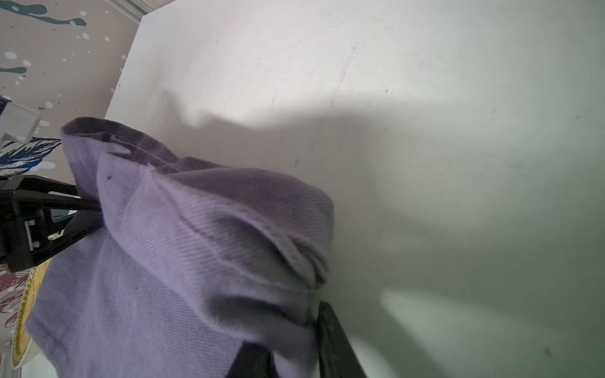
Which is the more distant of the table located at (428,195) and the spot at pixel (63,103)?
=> The spot at pixel (63,103) is further away.
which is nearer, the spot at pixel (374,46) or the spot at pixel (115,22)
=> The spot at pixel (374,46) is nearer the lens.
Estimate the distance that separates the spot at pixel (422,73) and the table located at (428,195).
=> Approximately 2.1 in.
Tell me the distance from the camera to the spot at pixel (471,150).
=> 3.6 in from the camera.
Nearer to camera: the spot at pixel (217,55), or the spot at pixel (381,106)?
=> The spot at pixel (381,106).
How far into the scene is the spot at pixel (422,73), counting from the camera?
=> Around 4.2 in.
